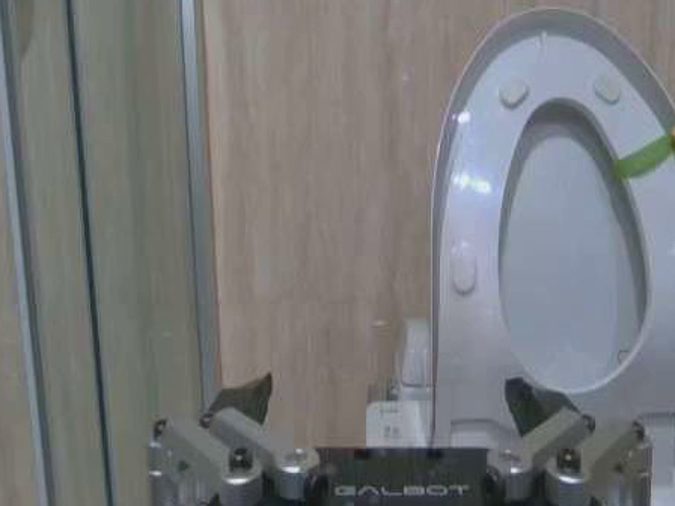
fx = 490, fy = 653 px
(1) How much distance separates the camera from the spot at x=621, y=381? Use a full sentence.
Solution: The spot at x=621, y=381 lies at roughly 0.647 meters from the camera.
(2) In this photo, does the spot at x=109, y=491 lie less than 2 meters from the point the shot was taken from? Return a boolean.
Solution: true
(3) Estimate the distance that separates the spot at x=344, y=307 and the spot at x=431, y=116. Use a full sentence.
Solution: The spot at x=344, y=307 and the spot at x=431, y=116 sit about 0.345 meters from each other.
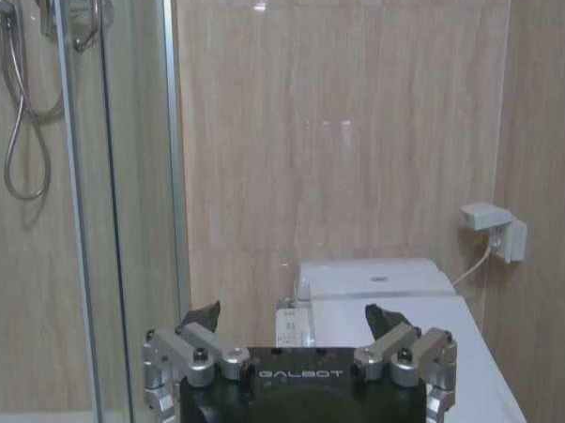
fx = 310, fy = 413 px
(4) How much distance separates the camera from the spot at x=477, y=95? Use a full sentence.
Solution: The spot at x=477, y=95 lies at roughly 1.024 meters from the camera.
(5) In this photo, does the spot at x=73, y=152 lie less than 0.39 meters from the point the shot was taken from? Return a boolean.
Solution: false
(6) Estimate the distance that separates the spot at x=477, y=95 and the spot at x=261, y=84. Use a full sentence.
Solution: The spot at x=477, y=95 and the spot at x=261, y=84 sit about 0.725 meters from each other.
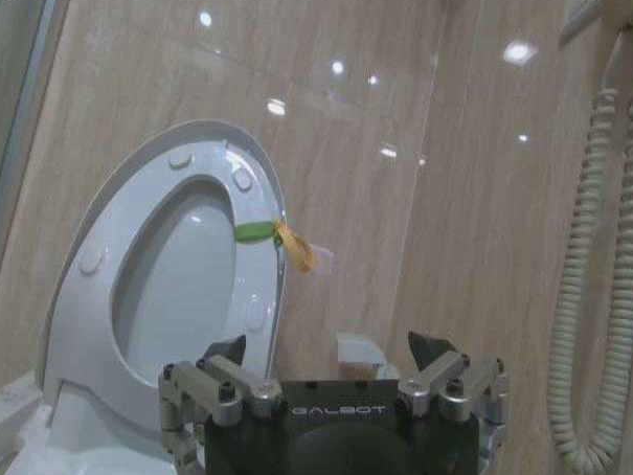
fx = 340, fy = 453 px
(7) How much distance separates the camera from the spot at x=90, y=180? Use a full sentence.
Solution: The spot at x=90, y=180 lies at roughly 0.947 meters from the camera.
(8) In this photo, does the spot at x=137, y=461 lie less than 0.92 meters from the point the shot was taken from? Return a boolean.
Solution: true
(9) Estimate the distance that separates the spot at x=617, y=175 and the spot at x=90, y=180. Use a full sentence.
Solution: The spot at x=617, y=175 and the spot at x=90, y=180 sit about 1.119 meters from each other.
